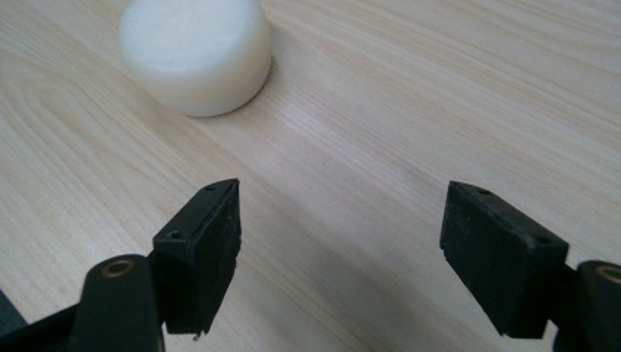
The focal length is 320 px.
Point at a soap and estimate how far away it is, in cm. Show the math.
Location: (196, 41)
Edges: (126, 58), (270, 58)
Apparent size = 270 − 126 = 144 px
Physical size ≈ 6.0 cm
Depth = focal length × physical size / apparent size = 320 × 6.0 / 144 = 13.3 cm
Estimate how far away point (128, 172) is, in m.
0.151
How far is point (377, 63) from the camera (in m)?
0.163
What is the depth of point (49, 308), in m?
0.131
